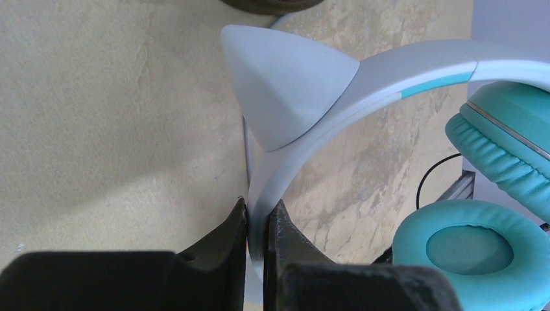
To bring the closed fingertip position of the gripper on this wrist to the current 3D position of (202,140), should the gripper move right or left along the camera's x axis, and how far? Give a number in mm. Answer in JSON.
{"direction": "left", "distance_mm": 48}

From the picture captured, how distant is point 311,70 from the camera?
9.5 centimetres

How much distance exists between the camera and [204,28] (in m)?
0.18

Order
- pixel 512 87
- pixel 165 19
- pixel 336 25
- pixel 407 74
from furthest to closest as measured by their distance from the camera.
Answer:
pixel 336 25
pixel 165 19
pixel 512 87
pixel 407 74

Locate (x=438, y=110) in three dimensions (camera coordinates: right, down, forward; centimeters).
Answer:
(24.3, -7.3, 42.4)

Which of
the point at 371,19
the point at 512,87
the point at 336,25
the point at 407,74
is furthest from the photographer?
the point at 371,19

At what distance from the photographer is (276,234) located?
0.09 metres

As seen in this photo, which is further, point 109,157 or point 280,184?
point 109,157

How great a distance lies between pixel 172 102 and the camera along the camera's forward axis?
18.2 cm

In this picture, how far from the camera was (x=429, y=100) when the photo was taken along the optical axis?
1.311ft

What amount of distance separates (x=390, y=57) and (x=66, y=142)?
16.7 cm

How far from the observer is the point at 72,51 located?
0.475 ft

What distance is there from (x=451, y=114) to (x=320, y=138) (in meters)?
0.45

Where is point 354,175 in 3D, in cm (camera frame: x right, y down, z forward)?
(8.7, 2.0, 32.3)

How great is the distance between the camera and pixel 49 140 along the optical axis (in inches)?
5.78

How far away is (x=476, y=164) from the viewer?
119 mm

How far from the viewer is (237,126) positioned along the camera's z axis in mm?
215

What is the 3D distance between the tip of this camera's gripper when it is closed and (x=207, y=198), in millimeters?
80

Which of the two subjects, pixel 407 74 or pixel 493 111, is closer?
pixel 407 74

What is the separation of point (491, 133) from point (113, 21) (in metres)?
0.20

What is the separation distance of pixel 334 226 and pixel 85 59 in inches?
10.72

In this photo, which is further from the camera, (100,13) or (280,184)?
(100,13)

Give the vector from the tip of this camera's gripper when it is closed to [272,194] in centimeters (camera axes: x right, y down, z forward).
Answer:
(0.5, -1.1, -3.8)

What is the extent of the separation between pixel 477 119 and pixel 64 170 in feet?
0.68

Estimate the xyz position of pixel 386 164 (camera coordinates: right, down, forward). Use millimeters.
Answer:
(140, 8, 363)

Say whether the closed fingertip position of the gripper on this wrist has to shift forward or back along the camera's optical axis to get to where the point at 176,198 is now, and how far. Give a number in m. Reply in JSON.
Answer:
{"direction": "forward", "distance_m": 0.049}

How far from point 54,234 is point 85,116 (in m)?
0.07
